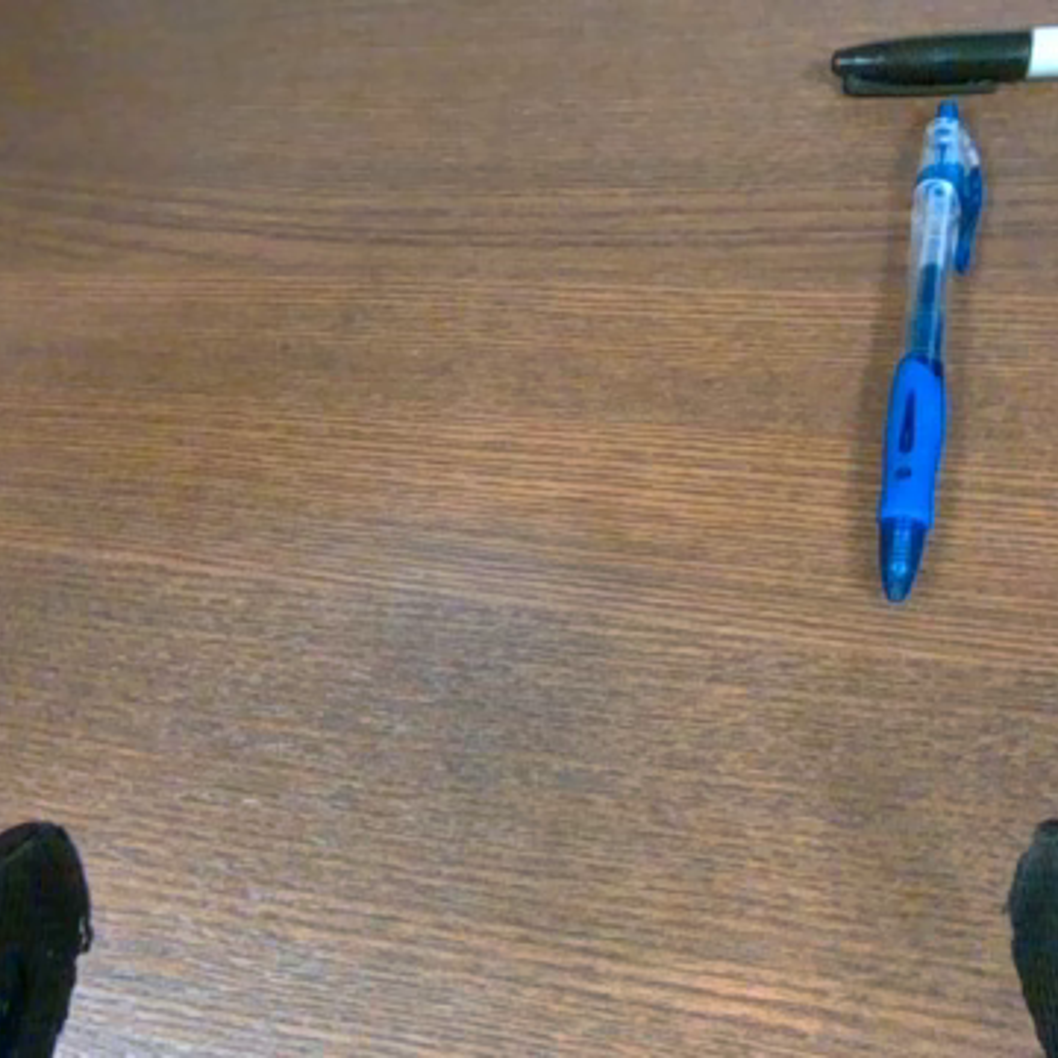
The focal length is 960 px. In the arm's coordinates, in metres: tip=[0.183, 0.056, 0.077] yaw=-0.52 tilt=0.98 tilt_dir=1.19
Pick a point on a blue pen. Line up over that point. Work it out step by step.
Blue pen: at (947, 201)
Where the gripper would land: (652, 960)
Offset right in the image ≈ 0.080 m
Offset up in the image ≈ 0.169 m
Image right, in the arm's axes = (cos(yaw), sin(yaw)) = (cos(-0.52), sin(-0.52)) = (0.868, -0.497)
Image up, in the arm's axes = (-sin(yaw), cos(yaw)) = (0.497, 0.868)
Move = offset right × image right + offset up × image up = 0.080 × (0.868, -0.497) + 0.169 × (0.497, 0.868) = (0.153, 0.107) m
Goal = tip + move = (0.183, 0.056) + (0.153, 0.107) = (0.336, 0.163) m
Length of the move = √(0.153² + 0.107²) = 0.187 m
Lined up before moving (within 0.02 m)? 0.187 ≥ 0.02, so no
